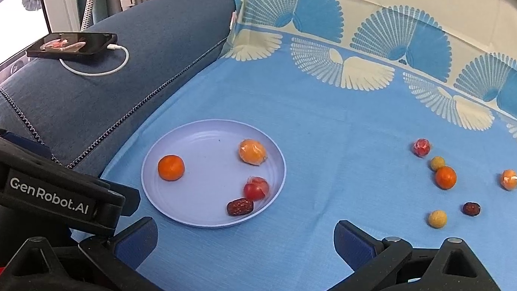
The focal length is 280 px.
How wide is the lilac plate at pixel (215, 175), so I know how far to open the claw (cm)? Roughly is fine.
20

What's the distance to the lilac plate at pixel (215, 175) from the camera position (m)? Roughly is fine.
0.40

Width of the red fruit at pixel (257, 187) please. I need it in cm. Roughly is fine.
3

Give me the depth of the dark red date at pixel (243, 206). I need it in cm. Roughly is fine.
34

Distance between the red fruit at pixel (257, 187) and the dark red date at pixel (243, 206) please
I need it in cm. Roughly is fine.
3

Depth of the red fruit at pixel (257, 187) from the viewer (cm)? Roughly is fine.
35

